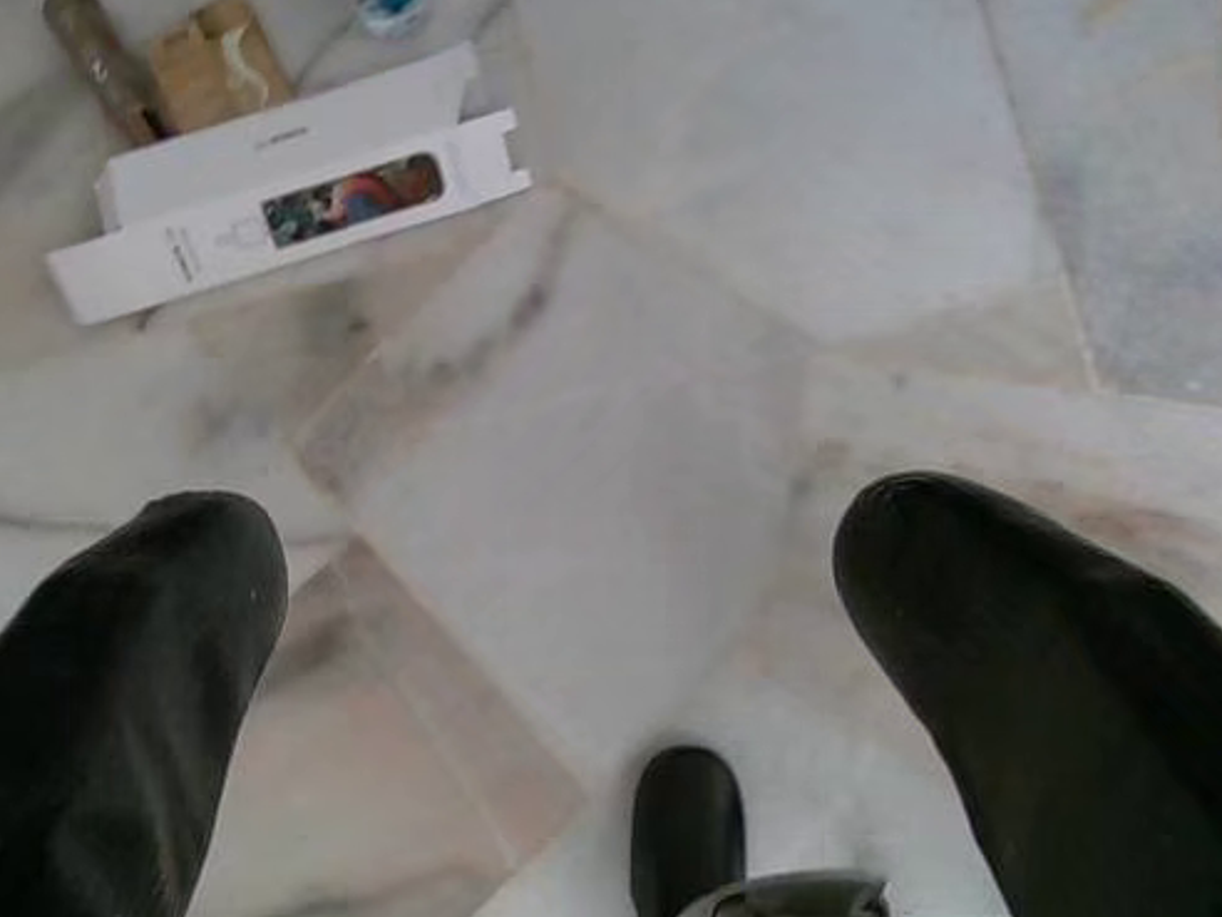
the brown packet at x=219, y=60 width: 93 mm.
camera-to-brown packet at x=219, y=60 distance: 746 mm.
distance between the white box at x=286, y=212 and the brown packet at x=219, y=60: 142 mm.
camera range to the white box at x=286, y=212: 709 mm.
